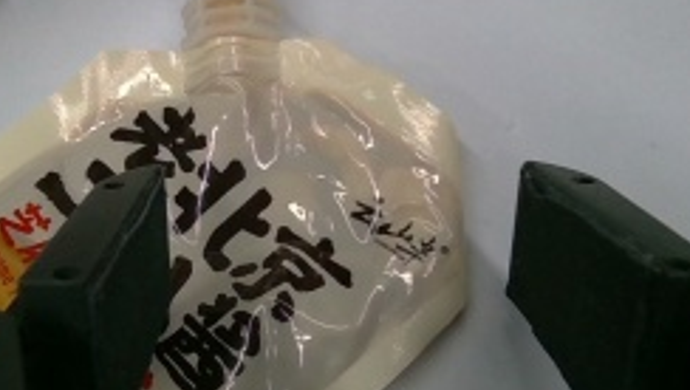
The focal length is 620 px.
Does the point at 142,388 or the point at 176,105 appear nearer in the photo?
the point at 142,388

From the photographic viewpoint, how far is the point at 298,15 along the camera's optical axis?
147 millimetres

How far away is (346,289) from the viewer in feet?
0.34

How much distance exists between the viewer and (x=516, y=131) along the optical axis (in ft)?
0.42

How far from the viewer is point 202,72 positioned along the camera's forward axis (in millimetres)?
127

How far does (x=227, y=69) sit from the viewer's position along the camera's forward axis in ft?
0.41

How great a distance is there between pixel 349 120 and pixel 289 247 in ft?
0.09

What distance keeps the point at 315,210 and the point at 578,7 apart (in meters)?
0.08

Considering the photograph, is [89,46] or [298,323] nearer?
[298,323]

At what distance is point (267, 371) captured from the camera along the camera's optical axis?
9.7cm

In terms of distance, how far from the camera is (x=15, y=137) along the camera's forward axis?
0.416 feet

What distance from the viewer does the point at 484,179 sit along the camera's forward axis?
124 millimetres

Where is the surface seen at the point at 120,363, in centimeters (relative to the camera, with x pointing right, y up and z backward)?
(-2.6, -1.9, -6.9)

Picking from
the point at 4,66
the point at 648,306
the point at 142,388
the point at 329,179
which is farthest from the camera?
the point at 4,66

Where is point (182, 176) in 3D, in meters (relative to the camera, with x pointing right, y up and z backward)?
(-0.033, 0.004, -0.120)

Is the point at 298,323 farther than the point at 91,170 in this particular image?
No

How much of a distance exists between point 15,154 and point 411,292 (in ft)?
0.28

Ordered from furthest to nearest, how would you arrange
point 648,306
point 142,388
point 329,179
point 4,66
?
point 4,66 → point 329,179 → point 142,388 → point 648,306

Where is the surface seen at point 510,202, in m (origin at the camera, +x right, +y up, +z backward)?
(0.031, -0.001, -0.121)

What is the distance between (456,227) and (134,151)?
0.217 ft

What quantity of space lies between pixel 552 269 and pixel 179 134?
0.08 metres

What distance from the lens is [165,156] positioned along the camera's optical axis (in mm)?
123
